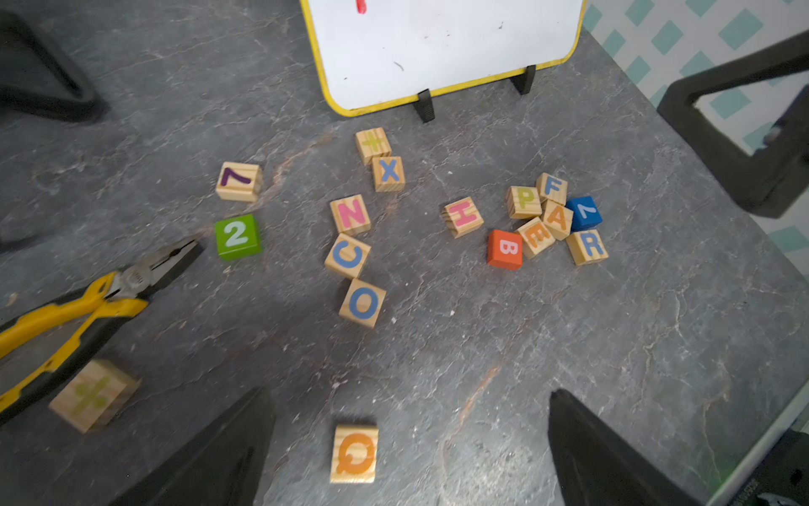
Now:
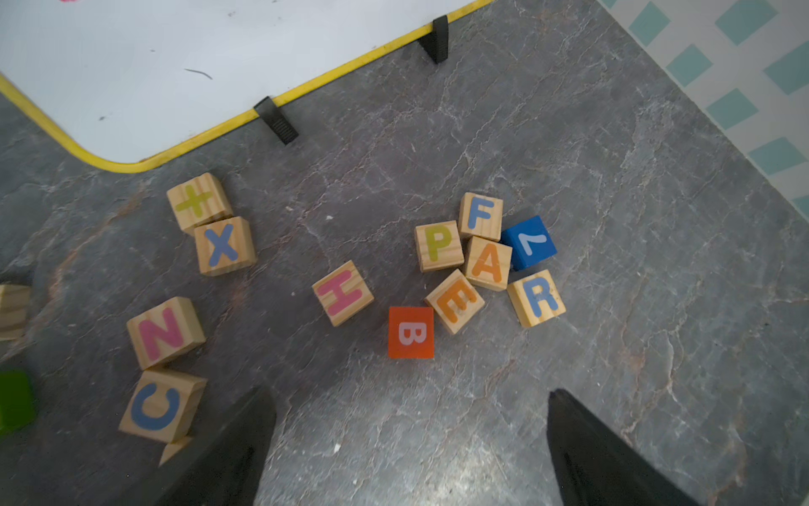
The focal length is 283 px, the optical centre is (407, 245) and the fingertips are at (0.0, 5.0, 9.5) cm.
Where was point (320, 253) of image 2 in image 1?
[444, 193]
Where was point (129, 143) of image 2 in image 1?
[351, 97]
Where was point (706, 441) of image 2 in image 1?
[703, 366]
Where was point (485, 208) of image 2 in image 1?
[556, 184]
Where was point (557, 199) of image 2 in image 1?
[600, 192]
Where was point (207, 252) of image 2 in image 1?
[380, 172]
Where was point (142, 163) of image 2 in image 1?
[351, 111]
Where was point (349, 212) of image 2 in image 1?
[463, 172]
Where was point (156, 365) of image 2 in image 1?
[347, 231]
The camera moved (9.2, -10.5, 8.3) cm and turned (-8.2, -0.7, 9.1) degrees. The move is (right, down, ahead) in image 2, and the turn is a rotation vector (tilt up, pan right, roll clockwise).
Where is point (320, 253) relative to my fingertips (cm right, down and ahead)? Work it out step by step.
In image 1: (444, 193)
Lens distortion: small
Corrected for the turn = (444, 193) rotated by (8.2, 0.7, -9.1) degrees = (437, 144)
Disparity in x = 437 - 320 = 117 px
Pixels from centre = 437 - 407 = 30 px
Depth = (focal length × move right - pixels from centre × move ahead) / disparity = (283 × 9.2 - 30 × 8.3) / 117 = (2603.6 - 249) / 117 = 2354.6 / 117 = 20.1 cm
Right of the camera = (x - centre x) × depth / focal length = (320 - 407) × 20.1 / 283 = -6.2 cm
Down from the camera = (y - centre y) × depth / focal length = (253 - 245) × 20.1 / 283 = 0.6 cm
Offset = (right, down, depth) - fingertips = (-6.2, 0.6, 20.1) - (0.0, 5.0, 9.5) = (-6.2, -4.4, 10.6) cm
If I closed now, would that point be between the fingertips? no
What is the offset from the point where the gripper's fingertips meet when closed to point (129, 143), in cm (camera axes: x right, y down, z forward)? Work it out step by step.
In image 1: (351, 97)
Lens distortion: small
Corrected for the turn = (351, 97) rotated by (8.2, 0.7, -9.1) degrees = (322, 53)
Disparity in x = 322 - 129 = 193 px
Pixels from centre = 322 - 407 = -85 px
Depth = (focal length × move right - pixels from centre × move ahead) / disparity = (283 × 9.2 - (-85) × 8.3) / 193 = (2603.6 - (-705.5)) / 193 = 3309.1 / 193 = 17.1 cm
Right of the camera ≈ -16.9 cm
Down from the camera ≈ -5.8 cm
Offset = (right, down, depth) - fingertips = (-16.9, -5.8, 17.1) - (0.0, 5.0, 9.5) = (-16.9, -10.8, 7.6) cm
If I closed now, would that point be between the fingertips? no
